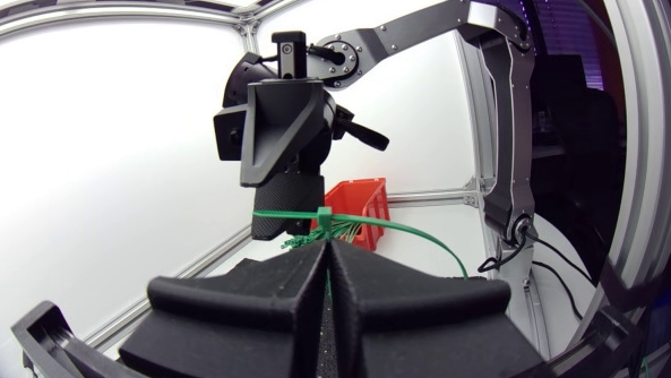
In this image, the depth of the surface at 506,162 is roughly 12 in.
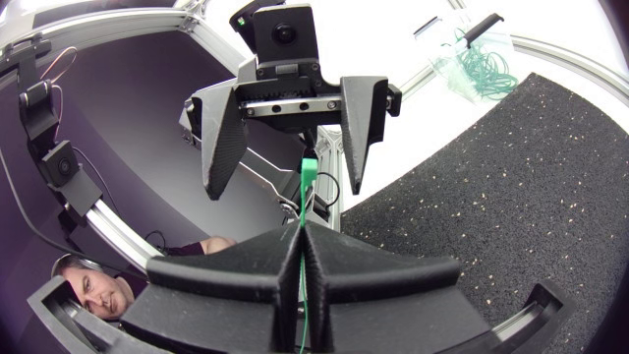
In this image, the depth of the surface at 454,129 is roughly 16 in.
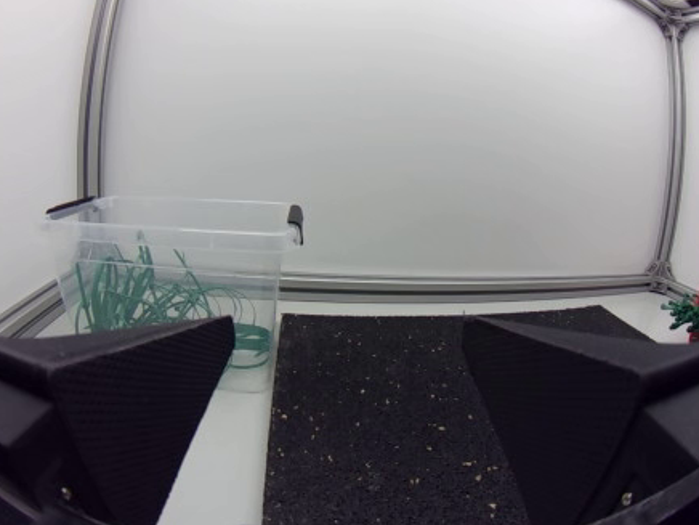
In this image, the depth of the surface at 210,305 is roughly 12 in.
